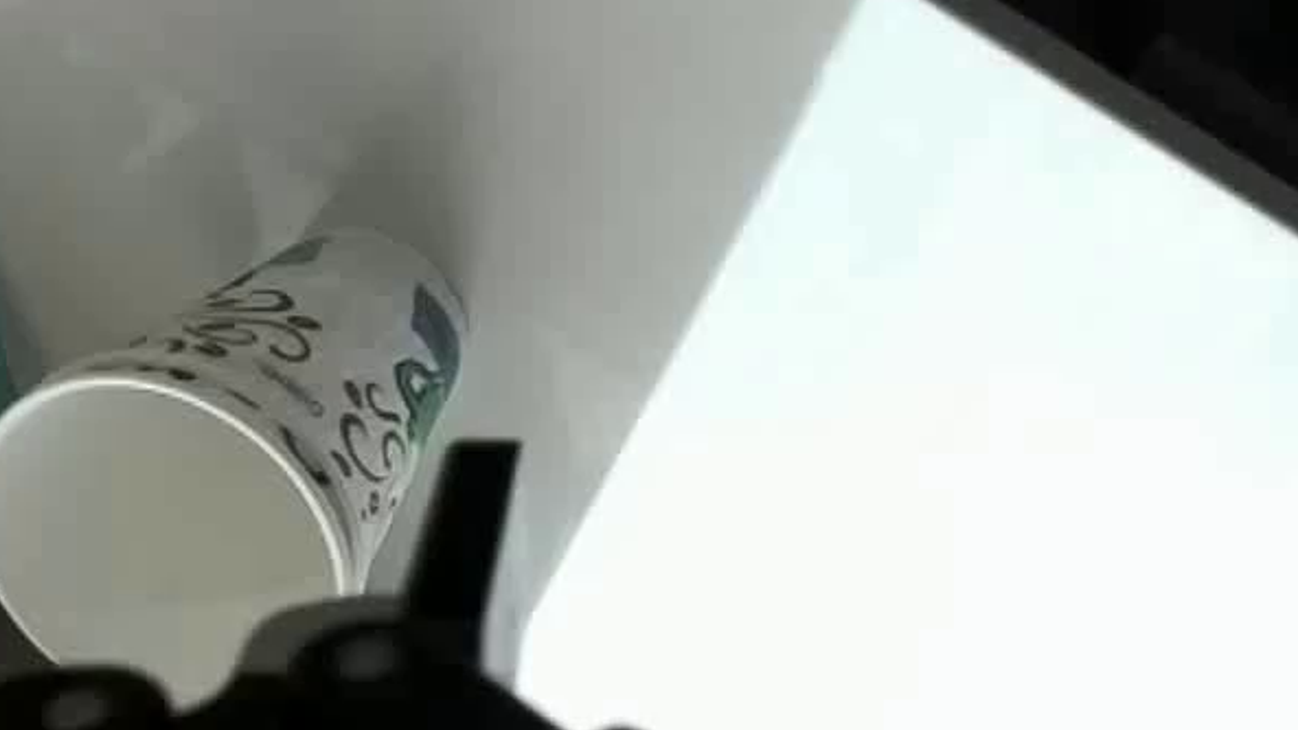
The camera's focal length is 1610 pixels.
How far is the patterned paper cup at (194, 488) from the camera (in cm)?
40.7
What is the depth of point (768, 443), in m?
0.447
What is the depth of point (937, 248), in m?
0.413
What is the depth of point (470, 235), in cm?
44.0
